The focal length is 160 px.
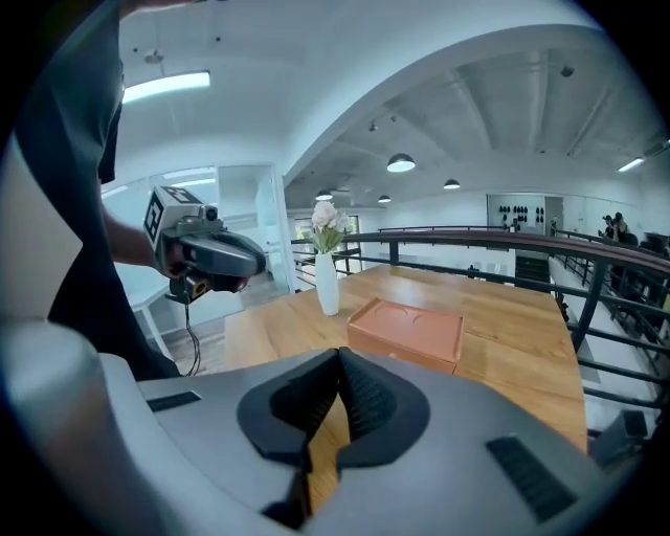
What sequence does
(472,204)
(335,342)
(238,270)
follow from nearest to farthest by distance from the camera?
(238,270) < (335,342) < (472,204)

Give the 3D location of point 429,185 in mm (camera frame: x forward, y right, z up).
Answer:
(4648, 3203, 2966)

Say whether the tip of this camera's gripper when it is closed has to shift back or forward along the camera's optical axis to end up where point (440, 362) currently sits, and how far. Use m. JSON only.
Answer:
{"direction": "forward", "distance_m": 0.121}

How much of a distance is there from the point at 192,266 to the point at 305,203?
212.13 inches

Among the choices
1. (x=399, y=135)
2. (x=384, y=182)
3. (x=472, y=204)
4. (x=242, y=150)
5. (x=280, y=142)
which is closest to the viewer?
(x=242, y=150)

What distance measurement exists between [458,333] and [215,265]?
42.4 centimetres

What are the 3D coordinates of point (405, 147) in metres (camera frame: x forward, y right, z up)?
(3.464, 1.858, 3.387)

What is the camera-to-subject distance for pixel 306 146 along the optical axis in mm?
1836

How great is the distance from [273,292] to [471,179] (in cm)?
645.4

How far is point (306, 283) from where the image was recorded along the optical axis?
3.267 m

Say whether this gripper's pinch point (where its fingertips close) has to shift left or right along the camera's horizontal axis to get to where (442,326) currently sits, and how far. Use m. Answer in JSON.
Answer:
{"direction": "right", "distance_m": 0.237}

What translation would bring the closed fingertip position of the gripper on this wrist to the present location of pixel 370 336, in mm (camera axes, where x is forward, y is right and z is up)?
(222, 78, -91)

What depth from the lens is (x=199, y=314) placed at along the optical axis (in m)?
2.159

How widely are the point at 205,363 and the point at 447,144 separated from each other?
6474 mm

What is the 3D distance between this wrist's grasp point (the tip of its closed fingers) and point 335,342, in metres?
0.334

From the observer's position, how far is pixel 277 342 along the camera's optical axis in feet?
1.406

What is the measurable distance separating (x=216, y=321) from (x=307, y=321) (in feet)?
8.742

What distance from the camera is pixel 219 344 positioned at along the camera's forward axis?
1648 mm

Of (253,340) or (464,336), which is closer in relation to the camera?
(464,336)

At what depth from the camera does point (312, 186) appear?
195.69 inches

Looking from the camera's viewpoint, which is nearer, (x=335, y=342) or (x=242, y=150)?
(x=335, y=342)

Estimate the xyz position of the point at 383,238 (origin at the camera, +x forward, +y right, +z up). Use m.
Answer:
(1.220, 0.369, 0.263)

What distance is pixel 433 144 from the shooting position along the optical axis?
10.406 ft

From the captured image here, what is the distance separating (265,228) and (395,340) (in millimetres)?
3660

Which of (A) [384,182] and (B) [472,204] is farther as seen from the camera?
(A) [384,182]

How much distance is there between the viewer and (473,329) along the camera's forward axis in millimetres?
354

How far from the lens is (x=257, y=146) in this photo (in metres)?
2.216
